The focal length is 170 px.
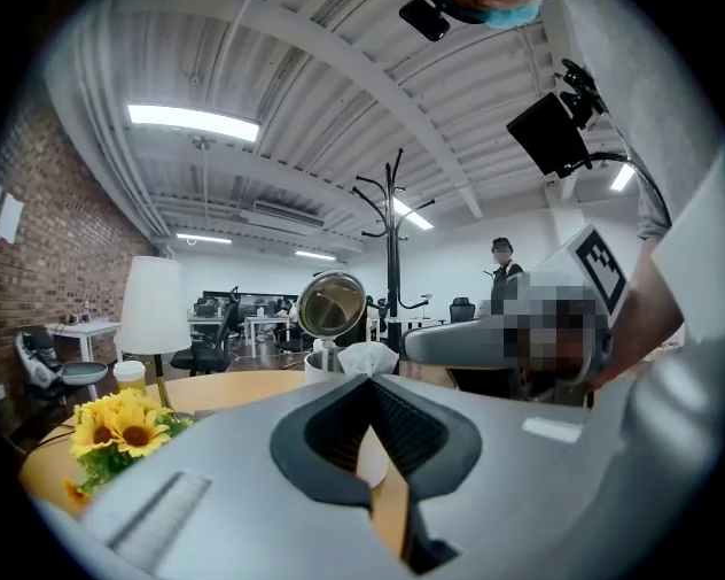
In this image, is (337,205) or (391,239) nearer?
(391,239)

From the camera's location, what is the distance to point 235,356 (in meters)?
2.87

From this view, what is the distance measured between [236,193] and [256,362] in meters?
3.07

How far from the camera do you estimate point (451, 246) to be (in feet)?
10.86

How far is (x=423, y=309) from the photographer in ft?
11.29

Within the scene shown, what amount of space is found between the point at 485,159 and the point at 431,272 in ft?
7.72

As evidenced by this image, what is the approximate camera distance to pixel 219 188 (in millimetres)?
2262

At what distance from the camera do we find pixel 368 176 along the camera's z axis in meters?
2.43

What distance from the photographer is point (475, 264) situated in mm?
2981

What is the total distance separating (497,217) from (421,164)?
1.87m

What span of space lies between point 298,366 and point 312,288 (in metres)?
2.88

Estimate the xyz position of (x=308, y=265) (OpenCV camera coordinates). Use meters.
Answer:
(-1.696, -0.751, 5.239)

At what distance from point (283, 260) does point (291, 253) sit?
32.7 cm

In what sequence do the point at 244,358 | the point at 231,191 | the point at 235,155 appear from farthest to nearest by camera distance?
the point at 244,358, the point at 231,191, the point at 235,155

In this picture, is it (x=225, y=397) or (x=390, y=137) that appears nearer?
(x=225, y=397)

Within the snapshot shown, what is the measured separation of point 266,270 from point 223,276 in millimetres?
1207

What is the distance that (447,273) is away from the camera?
3351 mm

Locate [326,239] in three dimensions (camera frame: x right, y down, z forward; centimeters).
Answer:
(-94.7, -132.3, 438.9)

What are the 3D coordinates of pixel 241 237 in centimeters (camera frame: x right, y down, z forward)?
(-341.2, -148.3, 421.9)

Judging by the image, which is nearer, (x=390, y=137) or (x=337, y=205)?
(x=390, y=137)

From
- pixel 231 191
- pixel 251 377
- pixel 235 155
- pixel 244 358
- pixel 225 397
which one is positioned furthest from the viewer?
pixel 244 358

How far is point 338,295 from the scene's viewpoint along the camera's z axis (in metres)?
0.30

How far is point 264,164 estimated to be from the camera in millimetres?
1857
